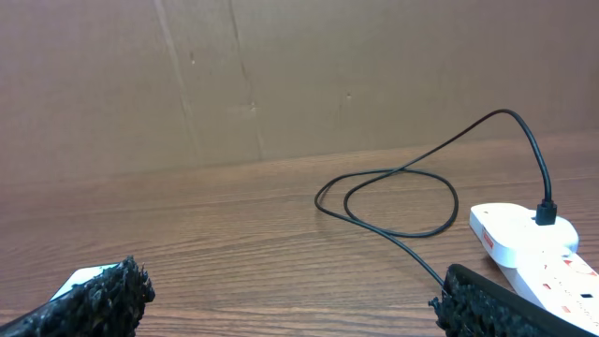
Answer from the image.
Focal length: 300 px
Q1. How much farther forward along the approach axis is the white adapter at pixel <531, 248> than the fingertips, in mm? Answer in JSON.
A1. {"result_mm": 142}

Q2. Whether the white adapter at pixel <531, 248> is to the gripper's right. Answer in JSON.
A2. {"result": true}

